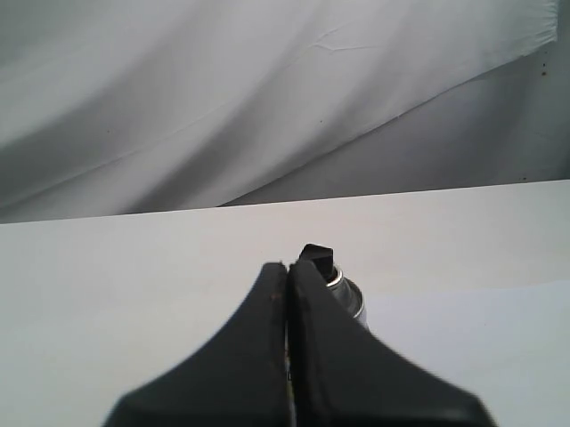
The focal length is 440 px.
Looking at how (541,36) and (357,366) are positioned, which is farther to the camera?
(541,36)

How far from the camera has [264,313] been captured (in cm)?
9.0

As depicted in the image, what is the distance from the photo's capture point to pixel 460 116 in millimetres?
964

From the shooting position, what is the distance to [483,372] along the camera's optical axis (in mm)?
364

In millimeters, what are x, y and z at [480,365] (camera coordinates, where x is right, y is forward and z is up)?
(165, 371, -144)

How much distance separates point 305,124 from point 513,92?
0.469m

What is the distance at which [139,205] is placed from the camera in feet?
2.843

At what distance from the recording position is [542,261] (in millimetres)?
509

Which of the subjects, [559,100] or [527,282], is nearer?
[527,282]

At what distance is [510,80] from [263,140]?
55.4 cm

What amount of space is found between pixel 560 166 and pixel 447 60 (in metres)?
0.402

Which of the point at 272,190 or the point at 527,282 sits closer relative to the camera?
the point at 527,282

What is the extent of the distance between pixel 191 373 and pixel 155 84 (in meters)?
0.807

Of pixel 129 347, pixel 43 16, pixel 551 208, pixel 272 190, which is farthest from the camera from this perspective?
pixel 272 190

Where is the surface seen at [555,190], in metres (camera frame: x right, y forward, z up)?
(0.420, 0.684, 0.004)

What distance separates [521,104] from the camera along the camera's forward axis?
0.977 metres

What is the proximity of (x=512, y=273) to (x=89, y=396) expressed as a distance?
43.9 centimetres

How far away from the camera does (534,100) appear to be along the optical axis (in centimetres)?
97.8

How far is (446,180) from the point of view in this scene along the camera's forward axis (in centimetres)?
101.2

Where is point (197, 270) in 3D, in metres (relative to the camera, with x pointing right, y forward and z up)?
(-0.104, 0.532, -0.094)

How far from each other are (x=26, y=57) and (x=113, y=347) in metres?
0.589

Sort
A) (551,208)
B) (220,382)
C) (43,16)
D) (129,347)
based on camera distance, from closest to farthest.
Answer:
(220,382) → (129,347) → (551,208) → (43,16)

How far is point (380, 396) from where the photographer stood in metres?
0.059
